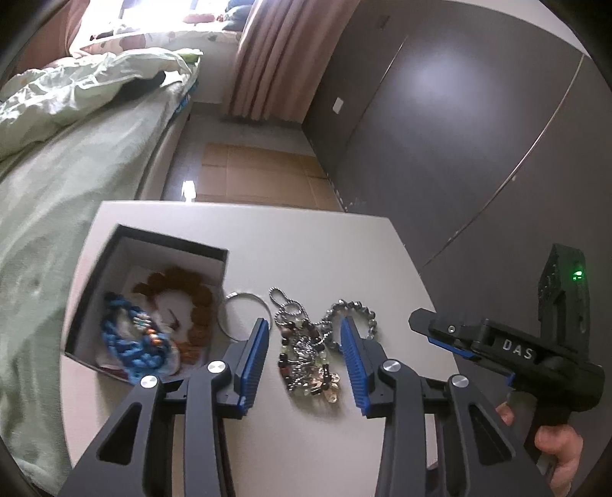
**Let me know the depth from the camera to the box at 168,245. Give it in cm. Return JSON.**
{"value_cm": 16.9}

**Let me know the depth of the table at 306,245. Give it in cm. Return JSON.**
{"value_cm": 28.8}

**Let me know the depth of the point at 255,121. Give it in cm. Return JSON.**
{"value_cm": 144.5}

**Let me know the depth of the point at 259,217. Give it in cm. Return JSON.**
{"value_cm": 28.9}

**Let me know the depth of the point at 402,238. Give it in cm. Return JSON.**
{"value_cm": 78.8}

